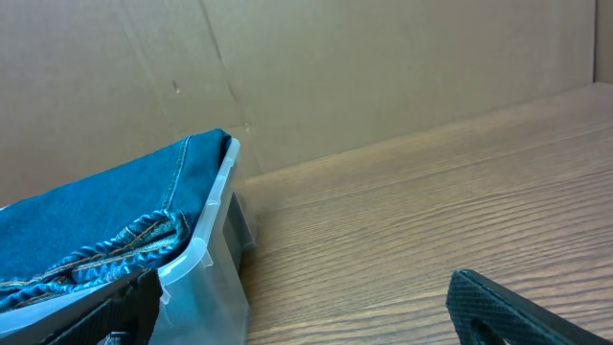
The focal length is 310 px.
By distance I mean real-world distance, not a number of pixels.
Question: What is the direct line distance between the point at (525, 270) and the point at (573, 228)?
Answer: roughly 3.1 inches

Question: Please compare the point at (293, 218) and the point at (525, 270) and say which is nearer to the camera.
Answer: the point at (525, 270)

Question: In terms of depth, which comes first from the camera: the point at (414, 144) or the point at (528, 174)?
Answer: the point at (528, 174)

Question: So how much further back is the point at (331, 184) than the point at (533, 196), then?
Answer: roughly 6.7 inches

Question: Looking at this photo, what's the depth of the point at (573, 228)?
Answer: roughly 12.0 inches

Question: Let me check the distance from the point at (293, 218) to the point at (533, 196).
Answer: roughly 12.2 inches

